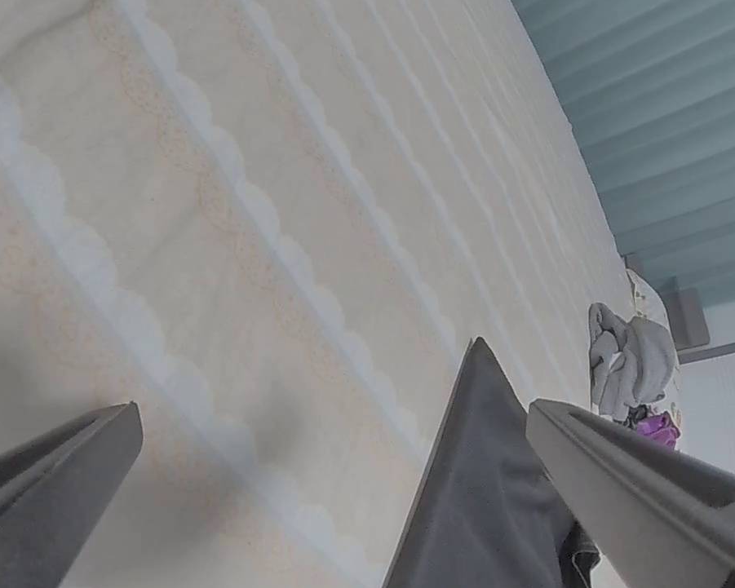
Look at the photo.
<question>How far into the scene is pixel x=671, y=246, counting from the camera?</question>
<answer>158.4cm</answer>
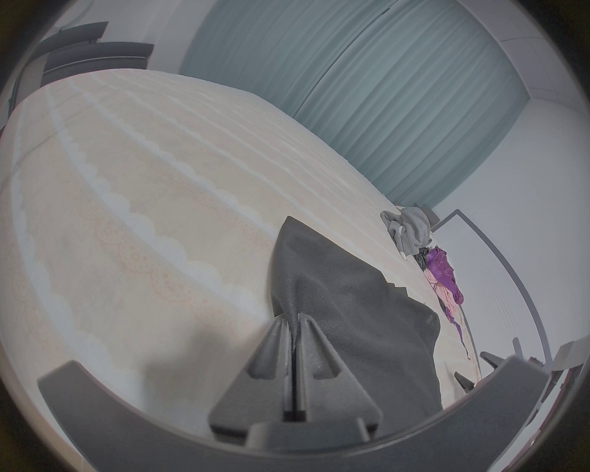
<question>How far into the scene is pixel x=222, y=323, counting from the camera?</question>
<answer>8.2cm</answer>
